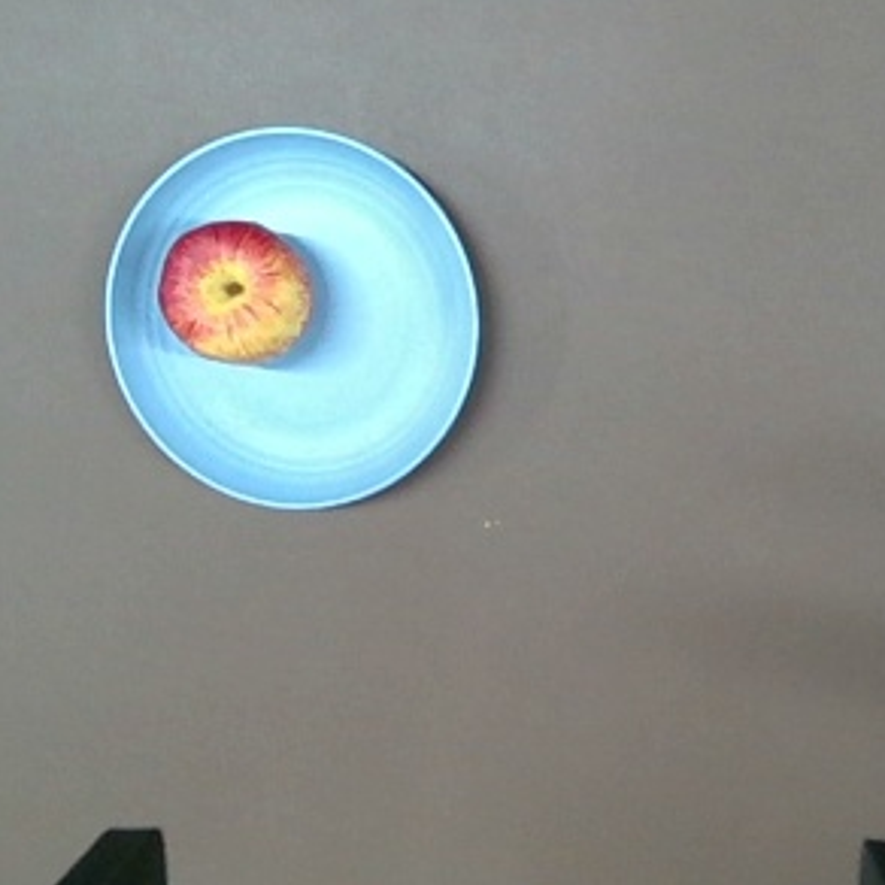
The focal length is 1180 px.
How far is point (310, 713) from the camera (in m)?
0.679
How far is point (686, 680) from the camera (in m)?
0.665
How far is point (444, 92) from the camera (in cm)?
61.4
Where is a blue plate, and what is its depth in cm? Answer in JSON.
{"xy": [313, 428], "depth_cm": 64.1}
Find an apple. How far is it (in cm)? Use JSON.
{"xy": [237, 298], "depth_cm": 57.0}
